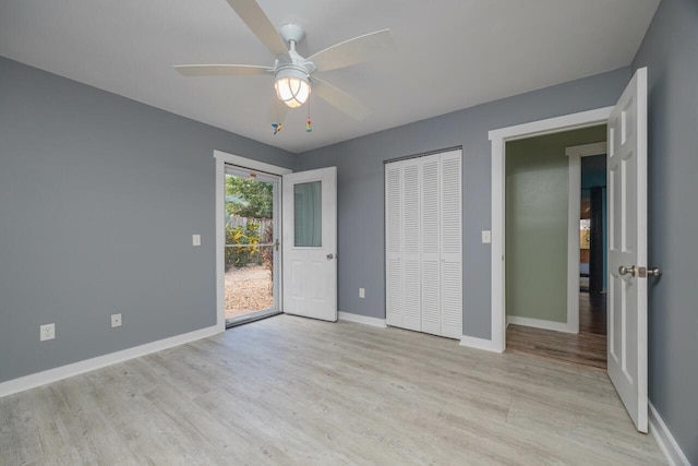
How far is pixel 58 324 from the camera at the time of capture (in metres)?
2.23

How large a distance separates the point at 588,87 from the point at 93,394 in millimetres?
4458

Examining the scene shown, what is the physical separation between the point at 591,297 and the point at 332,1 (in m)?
6.15

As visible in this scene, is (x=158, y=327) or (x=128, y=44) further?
(x=158, y=327)

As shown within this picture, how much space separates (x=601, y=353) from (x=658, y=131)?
2096mm

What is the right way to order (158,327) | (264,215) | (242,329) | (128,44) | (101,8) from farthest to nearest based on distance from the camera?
(264,215)
(242,329)
(158,327)
(128,44)
(101,8)

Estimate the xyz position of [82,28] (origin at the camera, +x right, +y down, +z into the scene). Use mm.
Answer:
(-1653, -1264, 1746)

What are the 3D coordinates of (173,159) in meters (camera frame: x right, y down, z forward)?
(-1.83, -0.76, 2.94)

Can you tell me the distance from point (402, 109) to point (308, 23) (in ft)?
4.84

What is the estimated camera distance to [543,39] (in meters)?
1.87

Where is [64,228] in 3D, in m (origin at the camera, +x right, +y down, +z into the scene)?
(-2.29, -0.04, 2.27)

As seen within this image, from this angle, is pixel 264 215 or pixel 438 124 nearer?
pixel 438 124

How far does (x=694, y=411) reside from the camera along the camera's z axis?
123 centimetres

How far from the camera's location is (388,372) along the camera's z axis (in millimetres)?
2307

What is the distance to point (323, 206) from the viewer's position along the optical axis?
12.5ft

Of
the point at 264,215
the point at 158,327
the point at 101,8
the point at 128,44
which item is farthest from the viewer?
the point at 264,215

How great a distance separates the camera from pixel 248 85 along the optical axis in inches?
93.7

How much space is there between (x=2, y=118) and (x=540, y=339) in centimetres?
503

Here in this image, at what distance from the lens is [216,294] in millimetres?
3260

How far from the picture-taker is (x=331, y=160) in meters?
3.99

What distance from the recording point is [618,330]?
1911mm

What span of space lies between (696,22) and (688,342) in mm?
1420
